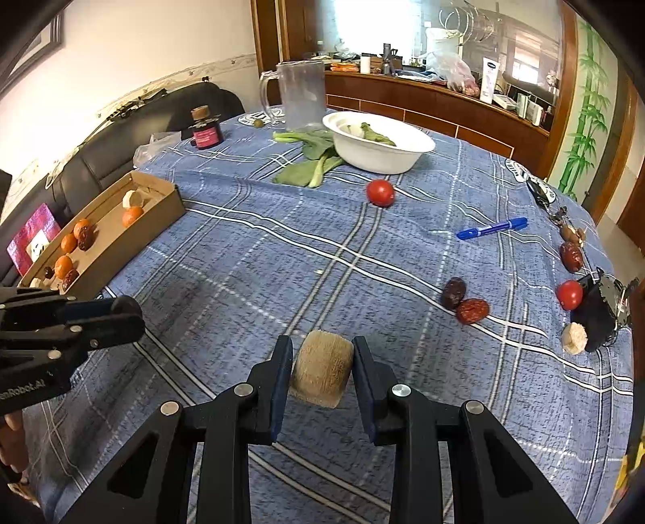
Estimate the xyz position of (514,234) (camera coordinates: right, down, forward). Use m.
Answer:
(0.232, -0.052, 0.223)

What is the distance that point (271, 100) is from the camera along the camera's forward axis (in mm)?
1234

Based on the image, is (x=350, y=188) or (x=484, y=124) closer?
(x=350, y=188)

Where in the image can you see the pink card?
(35, 238)

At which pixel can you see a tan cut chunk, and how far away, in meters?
(321, 373), 0.100 meters

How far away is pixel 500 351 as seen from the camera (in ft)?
0.472

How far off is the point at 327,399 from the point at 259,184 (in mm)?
244

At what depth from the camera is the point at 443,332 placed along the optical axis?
15.9 cm

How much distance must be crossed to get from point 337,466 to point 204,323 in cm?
13.6

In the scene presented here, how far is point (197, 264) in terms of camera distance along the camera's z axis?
21.1 cm

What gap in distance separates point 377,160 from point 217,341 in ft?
0.841

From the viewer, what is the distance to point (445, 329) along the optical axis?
160mm

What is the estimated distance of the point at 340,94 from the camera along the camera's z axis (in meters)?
0.812

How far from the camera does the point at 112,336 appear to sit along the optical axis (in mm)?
100

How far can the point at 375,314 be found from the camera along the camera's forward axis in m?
0.173

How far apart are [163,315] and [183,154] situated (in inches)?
15.09

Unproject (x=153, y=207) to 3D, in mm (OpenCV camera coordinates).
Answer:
(-181, -78, 220)

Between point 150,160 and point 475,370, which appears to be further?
point 150,160

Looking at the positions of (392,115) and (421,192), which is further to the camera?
(392,115)
